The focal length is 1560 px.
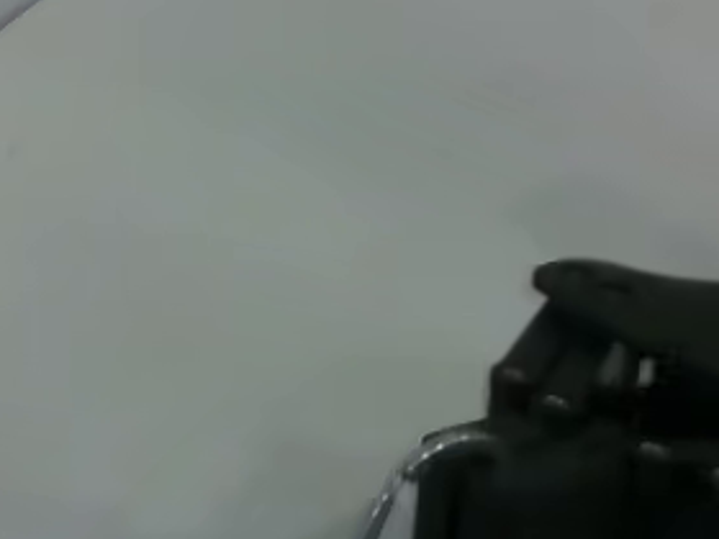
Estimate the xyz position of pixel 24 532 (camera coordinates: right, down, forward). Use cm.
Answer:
(-10.0, 7.9, 45.7)

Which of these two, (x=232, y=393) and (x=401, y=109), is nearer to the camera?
(x=232, y=393)

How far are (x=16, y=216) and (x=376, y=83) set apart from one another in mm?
177

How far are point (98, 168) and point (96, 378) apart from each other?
0.10 metres

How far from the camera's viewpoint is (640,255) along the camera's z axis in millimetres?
612

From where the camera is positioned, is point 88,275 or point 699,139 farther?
point 699,139

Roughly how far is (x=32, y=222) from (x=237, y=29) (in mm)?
154

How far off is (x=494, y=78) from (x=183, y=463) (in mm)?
263

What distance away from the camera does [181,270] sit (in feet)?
1.81

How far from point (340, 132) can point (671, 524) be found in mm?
372

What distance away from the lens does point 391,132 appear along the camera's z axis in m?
0.64

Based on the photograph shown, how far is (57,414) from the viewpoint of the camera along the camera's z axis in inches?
19.38

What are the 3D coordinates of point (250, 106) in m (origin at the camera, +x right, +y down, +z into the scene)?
(-0.044, -0.065, 0.628)

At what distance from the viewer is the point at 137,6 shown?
65.8 cm

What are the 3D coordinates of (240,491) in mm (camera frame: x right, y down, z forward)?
(-37, 69, 484)

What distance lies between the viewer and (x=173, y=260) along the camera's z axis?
0.55m

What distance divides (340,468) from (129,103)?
0.624ft

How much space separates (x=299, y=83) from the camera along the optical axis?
0.65m

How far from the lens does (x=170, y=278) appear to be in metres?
0.55

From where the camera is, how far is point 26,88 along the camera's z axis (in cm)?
60.2
